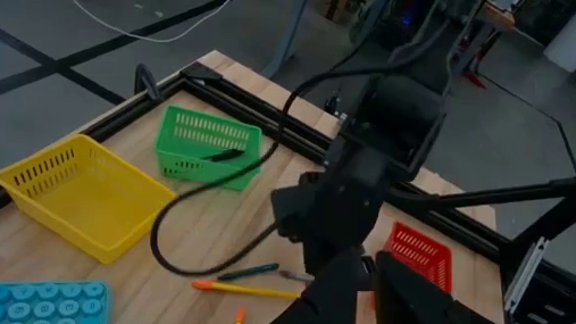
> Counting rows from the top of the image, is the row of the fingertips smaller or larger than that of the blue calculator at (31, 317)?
Smaller.
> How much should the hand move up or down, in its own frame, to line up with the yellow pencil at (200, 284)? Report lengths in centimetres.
19.3 centimetres down.
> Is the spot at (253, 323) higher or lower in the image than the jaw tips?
Lower.
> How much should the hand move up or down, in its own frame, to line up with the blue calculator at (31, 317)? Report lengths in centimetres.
16.2 centimetres down.
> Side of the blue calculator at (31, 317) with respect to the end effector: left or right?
Left.
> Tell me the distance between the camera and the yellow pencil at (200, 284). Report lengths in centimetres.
46.1 centimetres.
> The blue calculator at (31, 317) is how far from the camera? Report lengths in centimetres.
34.8 centimetres.
